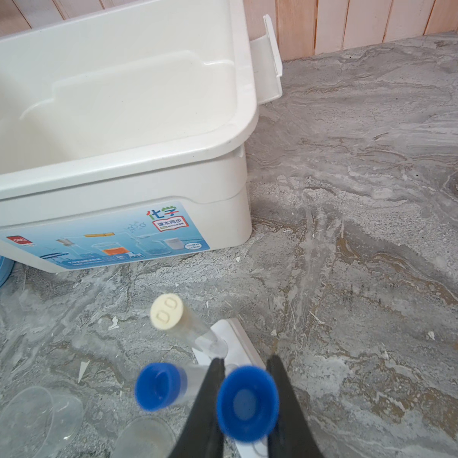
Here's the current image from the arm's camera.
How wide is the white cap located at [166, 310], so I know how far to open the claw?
1.5 centimetres
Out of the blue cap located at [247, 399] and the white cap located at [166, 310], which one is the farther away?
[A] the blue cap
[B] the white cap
B
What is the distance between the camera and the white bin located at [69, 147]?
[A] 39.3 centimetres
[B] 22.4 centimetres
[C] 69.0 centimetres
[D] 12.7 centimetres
A
